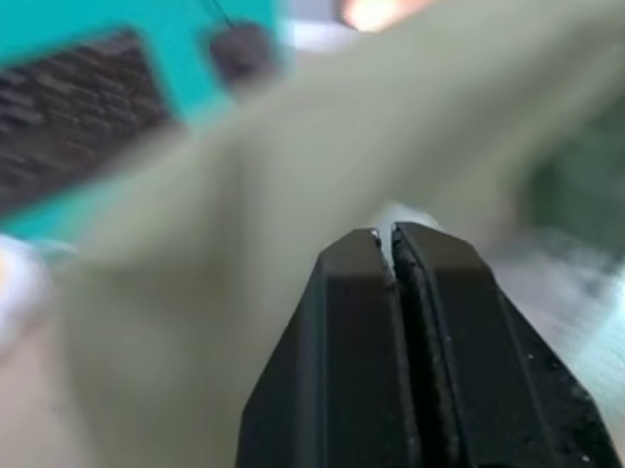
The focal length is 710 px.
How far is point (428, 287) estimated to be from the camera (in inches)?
2.99

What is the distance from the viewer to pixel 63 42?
1.219 ft

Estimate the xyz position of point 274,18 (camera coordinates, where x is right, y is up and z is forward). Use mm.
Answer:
(-25, 145, 472)

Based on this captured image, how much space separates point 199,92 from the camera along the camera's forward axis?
442 mm

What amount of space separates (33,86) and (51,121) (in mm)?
20

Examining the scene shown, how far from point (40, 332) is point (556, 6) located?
280mm

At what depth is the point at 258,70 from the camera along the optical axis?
47.2cm

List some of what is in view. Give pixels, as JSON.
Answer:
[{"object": "pouch", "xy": [344, 156]}]

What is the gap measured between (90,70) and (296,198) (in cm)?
30.5

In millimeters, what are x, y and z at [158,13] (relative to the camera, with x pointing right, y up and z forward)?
(-89, 128, 407)

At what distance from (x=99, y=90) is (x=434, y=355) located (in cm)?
36.3

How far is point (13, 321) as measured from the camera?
1.095 feet

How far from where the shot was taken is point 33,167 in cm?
37.8

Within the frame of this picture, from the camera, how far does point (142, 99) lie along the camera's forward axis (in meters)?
0.414

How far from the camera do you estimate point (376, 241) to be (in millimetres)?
90
